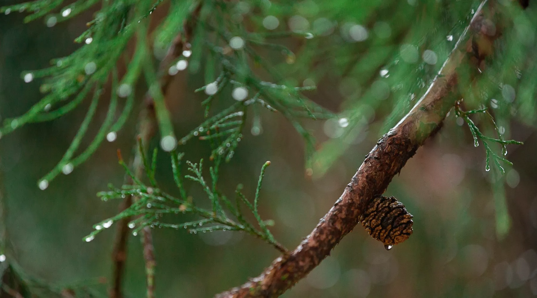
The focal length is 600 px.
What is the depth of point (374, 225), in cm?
26.5
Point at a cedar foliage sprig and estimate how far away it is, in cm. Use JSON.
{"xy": [185, 202], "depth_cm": 30.8}
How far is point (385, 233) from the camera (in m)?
0.269
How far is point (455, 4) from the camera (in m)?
0.365
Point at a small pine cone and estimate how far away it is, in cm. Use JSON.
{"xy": [387, 220], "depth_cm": 26.3}
